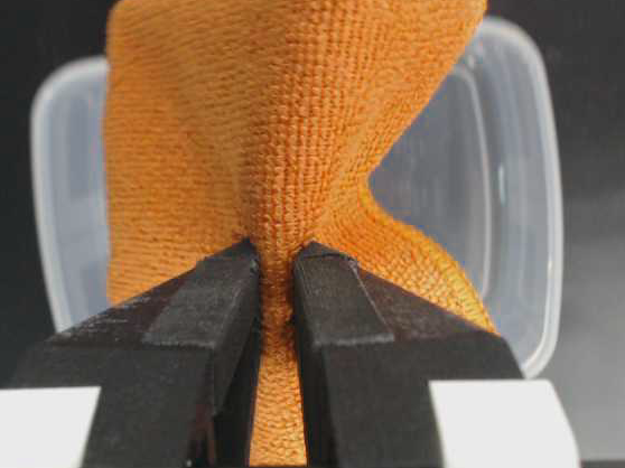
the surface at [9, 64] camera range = 34.5 centimeters
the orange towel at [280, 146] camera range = 13.5 centimeters
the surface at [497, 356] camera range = 9.2 centimeters
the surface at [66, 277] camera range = 34.1 centimeters
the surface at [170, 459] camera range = 7.8 centimeters
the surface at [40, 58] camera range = 34.2 centimeters
